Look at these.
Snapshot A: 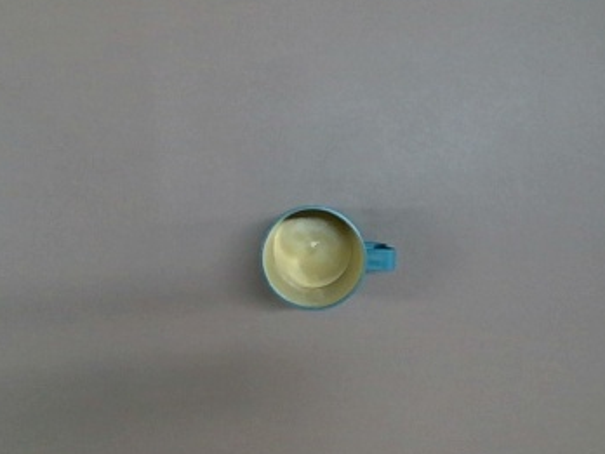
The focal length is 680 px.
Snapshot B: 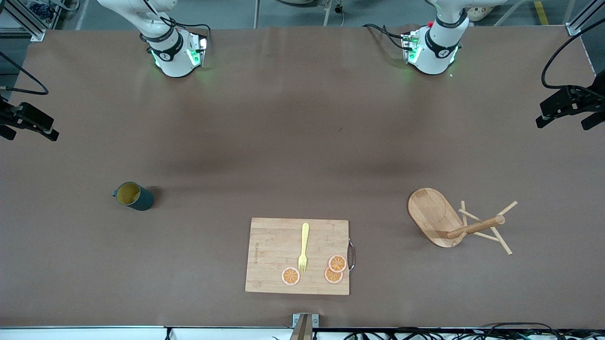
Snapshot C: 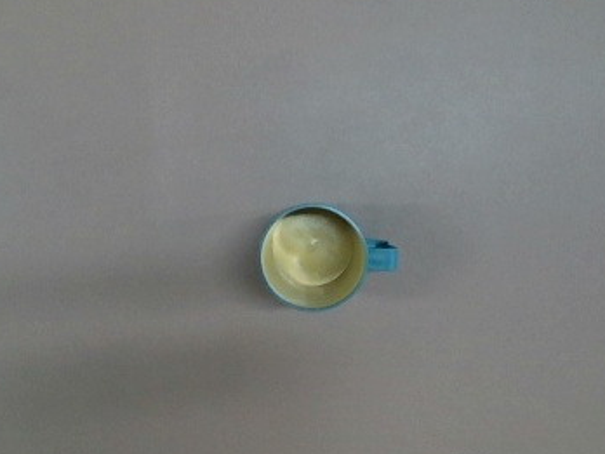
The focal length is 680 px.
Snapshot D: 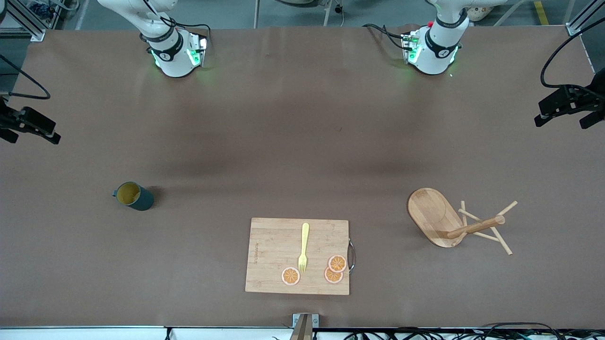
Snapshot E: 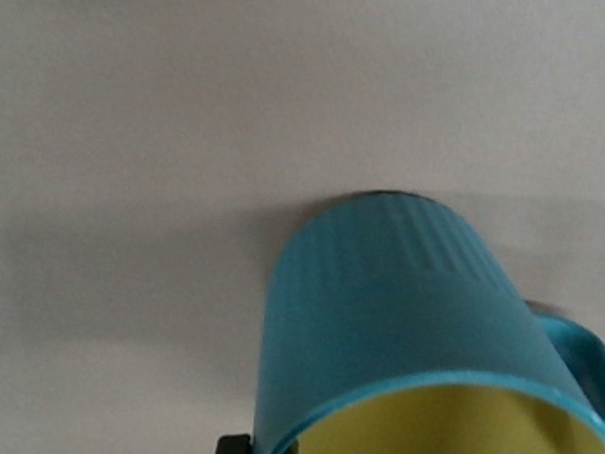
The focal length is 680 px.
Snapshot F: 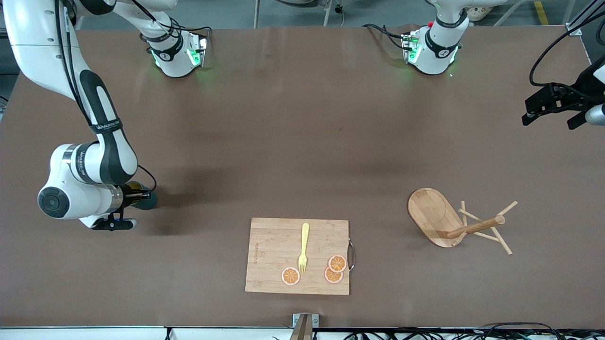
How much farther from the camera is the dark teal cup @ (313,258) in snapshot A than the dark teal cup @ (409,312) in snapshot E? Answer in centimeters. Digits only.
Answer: 46.8
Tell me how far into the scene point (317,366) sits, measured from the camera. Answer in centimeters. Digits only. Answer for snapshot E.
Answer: 14.2
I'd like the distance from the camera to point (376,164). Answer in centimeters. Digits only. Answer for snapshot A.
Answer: 61.3
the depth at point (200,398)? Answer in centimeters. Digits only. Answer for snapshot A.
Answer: 62.6
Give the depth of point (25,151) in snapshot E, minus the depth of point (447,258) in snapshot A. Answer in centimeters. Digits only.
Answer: -41.7
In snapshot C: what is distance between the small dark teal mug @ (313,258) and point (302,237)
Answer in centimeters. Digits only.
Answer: 2.1
